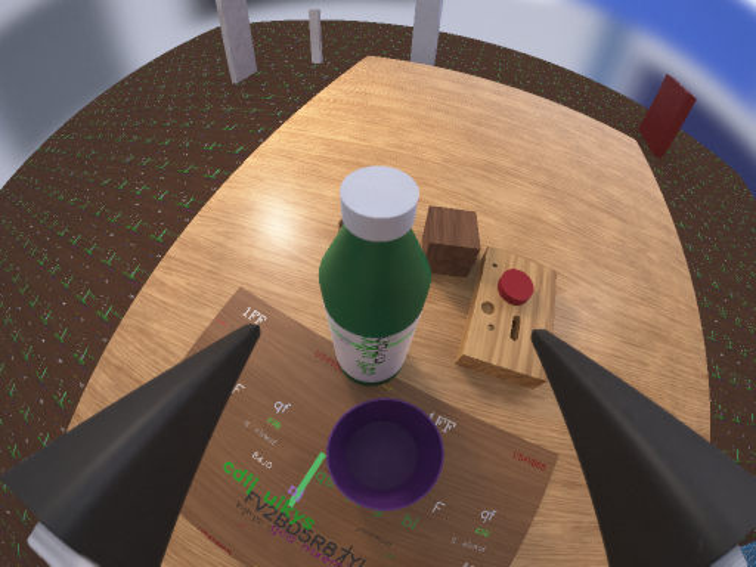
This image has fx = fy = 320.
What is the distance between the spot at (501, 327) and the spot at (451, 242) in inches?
3 inches

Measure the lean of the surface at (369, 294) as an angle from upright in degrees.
24 deg

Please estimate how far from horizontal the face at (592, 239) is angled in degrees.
0 deg

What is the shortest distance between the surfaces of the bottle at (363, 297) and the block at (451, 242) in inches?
3 inches

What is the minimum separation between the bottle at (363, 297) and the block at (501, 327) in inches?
2 inches

